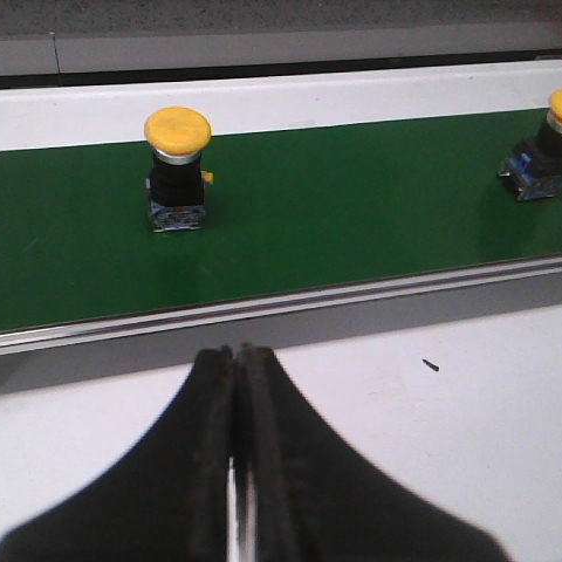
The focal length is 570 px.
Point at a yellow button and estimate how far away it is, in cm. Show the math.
Pixel: (177, 129)
Endpoints: (144, 131), (211, 131)
Apparent size = 211 - 144 = 67 px
Actual size ≈ 3.7 cm
Depth = focal length * actual size / apparent size = 570 * 3.7 / 67 = 31.5 cm
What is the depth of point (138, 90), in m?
0.565
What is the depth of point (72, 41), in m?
0.530
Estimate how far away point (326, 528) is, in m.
0.061
